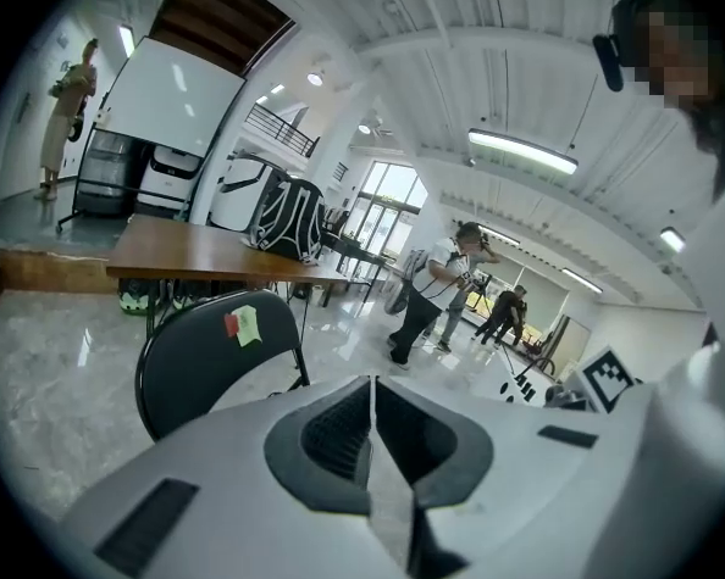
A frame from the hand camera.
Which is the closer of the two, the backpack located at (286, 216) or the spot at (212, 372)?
That's the spot at (212, 372).
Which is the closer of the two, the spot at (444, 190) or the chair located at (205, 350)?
That's the chair located at (205, 350).
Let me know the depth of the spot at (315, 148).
Approximately 168.8 cm.
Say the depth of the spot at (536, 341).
Maybe 390.0 cm.
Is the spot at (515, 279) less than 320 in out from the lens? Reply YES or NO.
YES.
